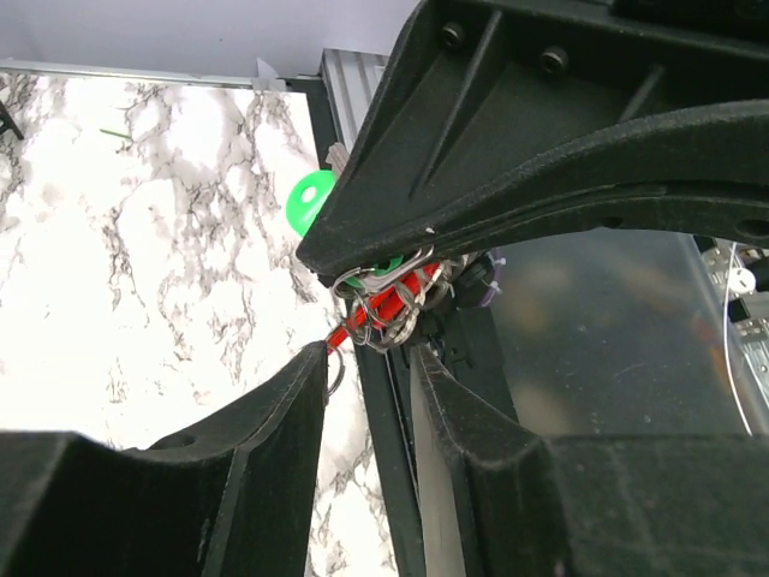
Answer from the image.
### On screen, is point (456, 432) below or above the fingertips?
Below

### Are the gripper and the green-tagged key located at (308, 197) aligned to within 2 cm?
No

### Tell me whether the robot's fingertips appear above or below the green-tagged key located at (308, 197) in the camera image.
Below

